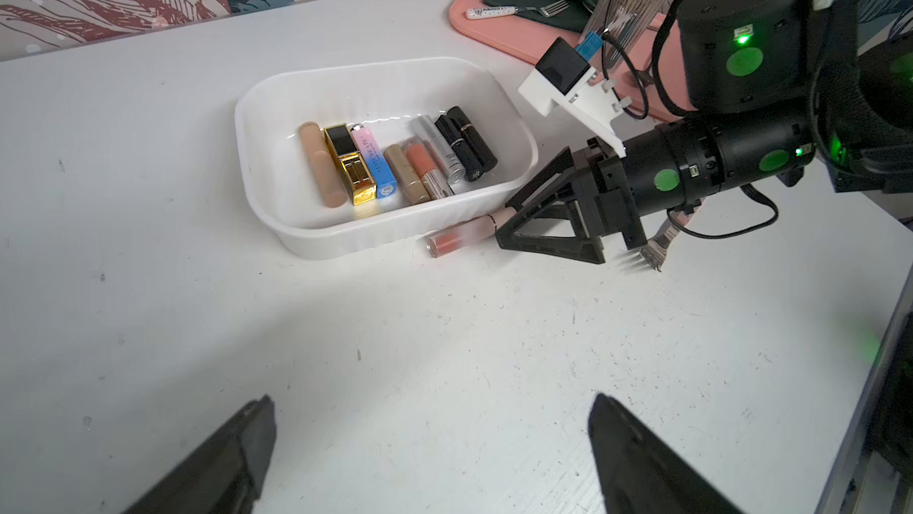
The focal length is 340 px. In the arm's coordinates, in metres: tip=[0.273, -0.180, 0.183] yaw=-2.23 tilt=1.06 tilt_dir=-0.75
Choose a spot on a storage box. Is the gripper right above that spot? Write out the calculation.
Storage box: at (373, 231)
Where the gripper would land: (390, 441)
Gap right in the picture ≈ -0.025 m
Gap up in the picture ≈ 0.131 m
Picture right, in the arm's axes = (cos(yaw), sin(yaw)) = (cos(-2.23), sin(-2.23)) = (-0.612, -0.790)
Picture up, in the arm's axes = (-sin(yaw), cos(yaw)) = (0.790, -0.612)
Move = gap right × picture right + gap up × picture up = -0.025 × (-0.612, -0.790) + 0.131 × (0.790, -0.612) = (0.119, -0.060) m
Target = tip + move = (0.273, -0.180) + (0.119, -0.060) = (0.392, -0.240) m
Distance to move = √(0.119² + (-0.060)²) = 0.133 m
Lined up (within 0.02 m)? 0.133 ≥ 0.02, so no
